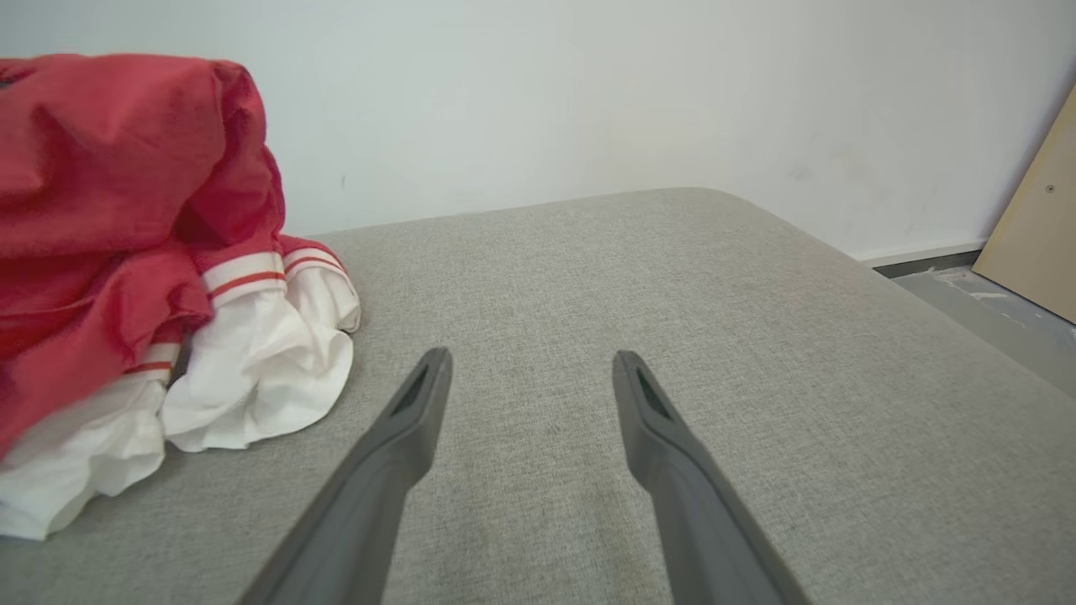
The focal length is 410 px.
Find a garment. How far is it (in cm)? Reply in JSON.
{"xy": [102, 167], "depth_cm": 13.8}
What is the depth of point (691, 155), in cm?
62.8
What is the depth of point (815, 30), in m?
0.557
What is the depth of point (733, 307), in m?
0.247
